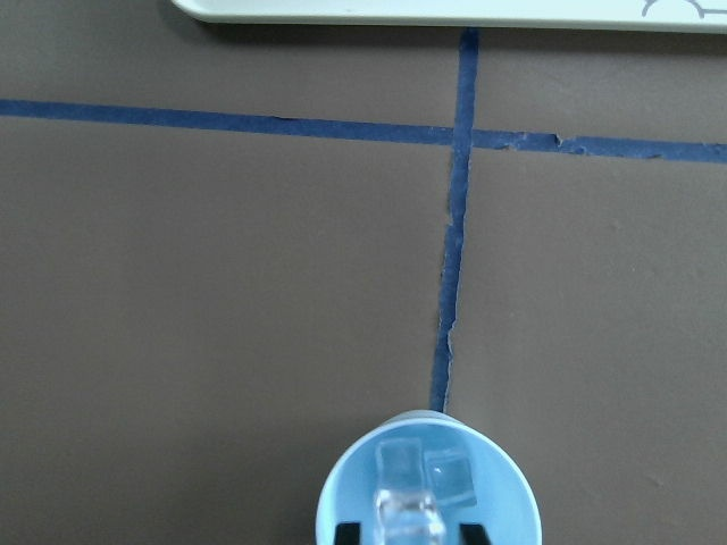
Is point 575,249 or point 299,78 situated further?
point 299,78

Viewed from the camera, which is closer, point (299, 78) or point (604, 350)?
point (604, 350)

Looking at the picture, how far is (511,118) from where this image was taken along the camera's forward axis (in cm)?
27.4

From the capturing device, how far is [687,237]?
0.261 meters

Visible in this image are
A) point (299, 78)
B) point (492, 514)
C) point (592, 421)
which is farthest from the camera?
point (299, 78)

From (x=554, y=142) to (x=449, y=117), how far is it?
5.6cm

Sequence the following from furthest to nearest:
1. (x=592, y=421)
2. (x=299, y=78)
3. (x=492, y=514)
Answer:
(x=299, y=78), (x=592, y=421), (x=492, y=514)

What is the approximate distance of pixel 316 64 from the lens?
287mm

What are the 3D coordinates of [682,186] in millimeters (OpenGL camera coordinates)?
(159, 42, -264)

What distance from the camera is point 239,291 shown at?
279 millimetres

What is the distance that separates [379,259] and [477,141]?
8.0 centimetres

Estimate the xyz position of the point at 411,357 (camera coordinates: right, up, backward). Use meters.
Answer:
(0.024, -0.044, -0.268)

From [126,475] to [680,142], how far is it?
0.333 metres

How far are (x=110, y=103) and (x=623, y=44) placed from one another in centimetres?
27.9

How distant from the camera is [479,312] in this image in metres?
0.267

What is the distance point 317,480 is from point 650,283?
19.4 cm

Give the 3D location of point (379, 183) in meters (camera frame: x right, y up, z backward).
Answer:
(0.008, 0.046, -0.278)

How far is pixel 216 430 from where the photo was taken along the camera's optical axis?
273 mm

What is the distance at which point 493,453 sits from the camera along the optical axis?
0.665 ft

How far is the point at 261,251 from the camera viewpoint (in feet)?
0.919

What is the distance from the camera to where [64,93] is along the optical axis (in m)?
0.299

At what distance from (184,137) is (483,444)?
220mm

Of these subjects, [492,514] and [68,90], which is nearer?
[492,514]
